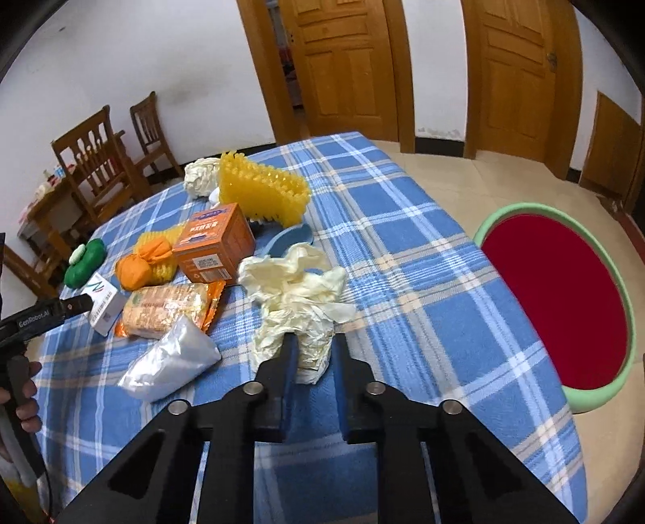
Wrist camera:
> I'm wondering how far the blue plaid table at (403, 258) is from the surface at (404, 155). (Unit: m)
1.59 meters
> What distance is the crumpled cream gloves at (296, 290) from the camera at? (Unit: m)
0.12 meters
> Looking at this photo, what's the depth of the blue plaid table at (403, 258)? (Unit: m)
0.17 meters
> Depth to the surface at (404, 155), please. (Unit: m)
1.44 meters
